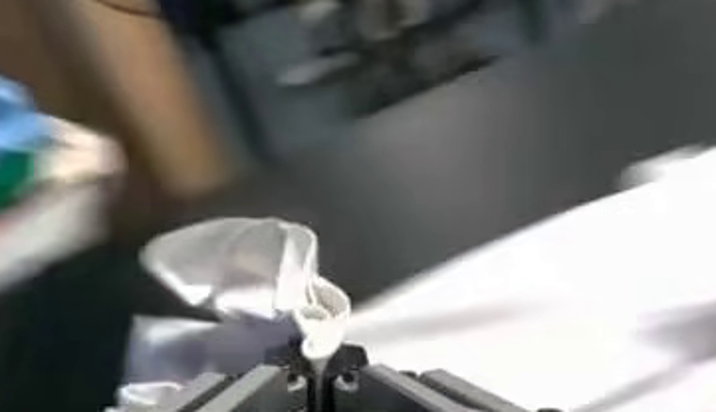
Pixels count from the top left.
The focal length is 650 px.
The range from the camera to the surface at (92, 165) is 805 mm.
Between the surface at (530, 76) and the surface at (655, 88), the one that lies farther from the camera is the surface at (530, 76).
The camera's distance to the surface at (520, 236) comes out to 384 mm.
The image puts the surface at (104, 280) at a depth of 517 mm.
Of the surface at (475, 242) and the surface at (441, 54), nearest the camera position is the surface at (475, 242).
